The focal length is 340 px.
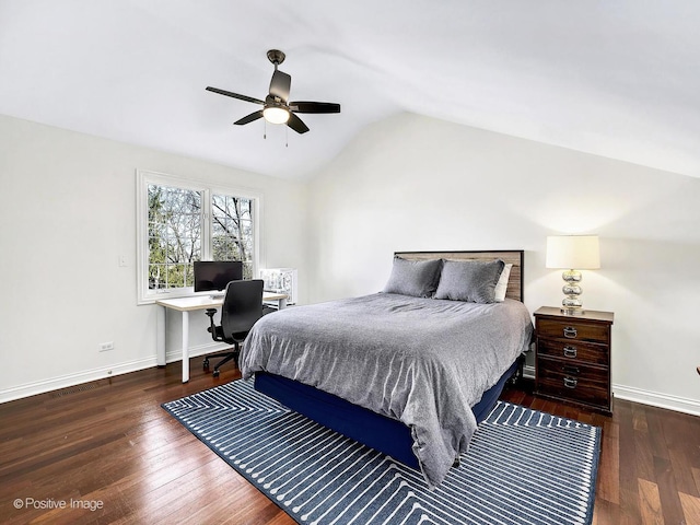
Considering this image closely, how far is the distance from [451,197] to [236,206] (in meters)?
2.77

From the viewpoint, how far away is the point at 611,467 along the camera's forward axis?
6.31ft

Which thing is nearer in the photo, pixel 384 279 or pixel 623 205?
pixel 623 205

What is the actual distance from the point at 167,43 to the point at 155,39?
0.08 m

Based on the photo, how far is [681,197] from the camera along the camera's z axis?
262 cm

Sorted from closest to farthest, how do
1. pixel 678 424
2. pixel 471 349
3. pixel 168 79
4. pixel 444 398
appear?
pixel 444 398, pixel 471 349, pixel 678 424, pixel 168 79

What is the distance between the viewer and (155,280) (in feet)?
12.4

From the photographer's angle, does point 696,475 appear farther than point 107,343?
No

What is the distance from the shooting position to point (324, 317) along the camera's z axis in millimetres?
2373

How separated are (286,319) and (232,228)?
250cm

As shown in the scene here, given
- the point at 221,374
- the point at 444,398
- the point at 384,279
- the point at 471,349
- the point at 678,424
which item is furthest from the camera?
the point at 384,279

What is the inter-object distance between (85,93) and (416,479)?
12.4 ft

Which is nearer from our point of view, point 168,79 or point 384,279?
point 168,79

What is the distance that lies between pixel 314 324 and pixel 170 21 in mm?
2393

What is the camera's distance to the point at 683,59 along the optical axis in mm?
1150

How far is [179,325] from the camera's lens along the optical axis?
3.96 meters

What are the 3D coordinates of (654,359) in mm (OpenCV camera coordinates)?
(2511, 798, 2773)

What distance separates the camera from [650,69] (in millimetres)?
1297

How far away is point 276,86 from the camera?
2453mm

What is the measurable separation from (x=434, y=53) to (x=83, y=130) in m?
3.25

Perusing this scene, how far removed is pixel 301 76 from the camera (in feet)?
10.5

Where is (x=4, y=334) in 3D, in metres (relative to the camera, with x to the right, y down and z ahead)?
(-2.89, 0.60, 2.81)

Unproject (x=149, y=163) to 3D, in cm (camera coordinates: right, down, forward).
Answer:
(-218, -107, 365)
